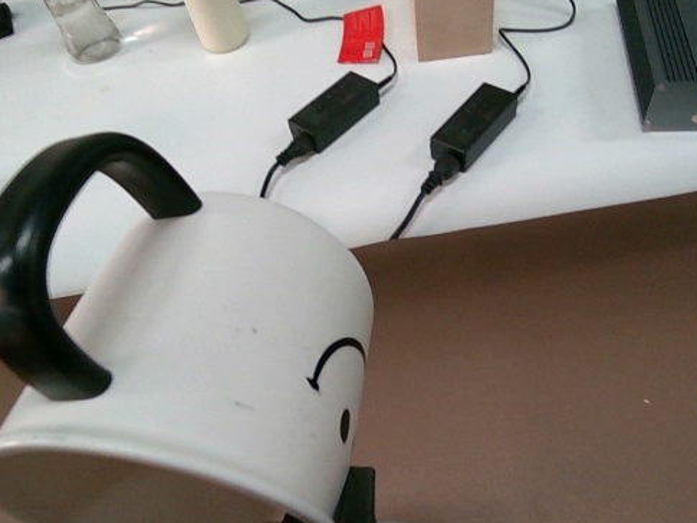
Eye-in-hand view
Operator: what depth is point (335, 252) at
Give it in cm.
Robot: 16.0 cm.
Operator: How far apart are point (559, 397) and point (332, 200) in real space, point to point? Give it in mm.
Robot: 301 mm.
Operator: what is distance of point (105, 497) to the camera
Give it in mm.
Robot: 163 mm.
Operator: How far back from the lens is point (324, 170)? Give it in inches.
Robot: 24.5 in.
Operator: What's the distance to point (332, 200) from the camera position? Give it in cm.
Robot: 59.4 cm.
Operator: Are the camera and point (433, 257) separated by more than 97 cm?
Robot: No.
